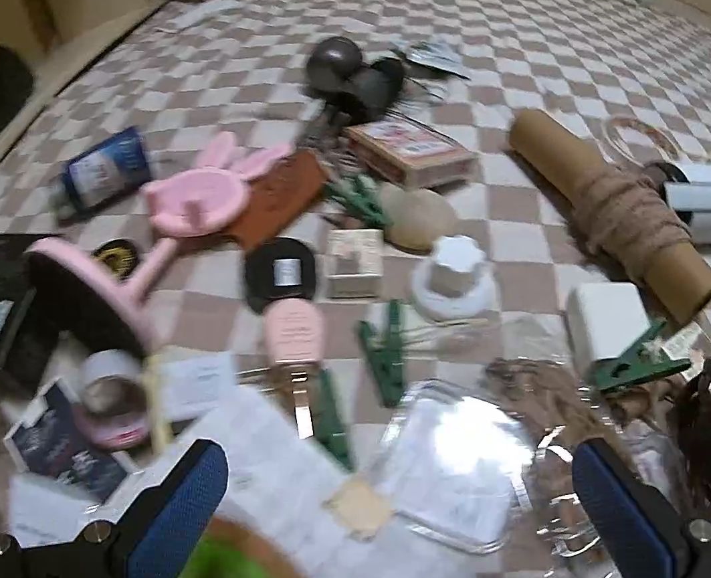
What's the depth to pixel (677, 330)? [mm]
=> Pixel (677, 330) sits about 202 mm away.
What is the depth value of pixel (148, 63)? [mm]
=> Looks like 445 mm.
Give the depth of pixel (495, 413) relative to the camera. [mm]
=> 192 mm, roughly.
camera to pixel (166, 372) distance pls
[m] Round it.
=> 0.19 m from the camera.
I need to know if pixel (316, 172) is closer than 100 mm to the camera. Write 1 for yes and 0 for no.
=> 0
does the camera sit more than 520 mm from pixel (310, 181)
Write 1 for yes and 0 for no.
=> 0
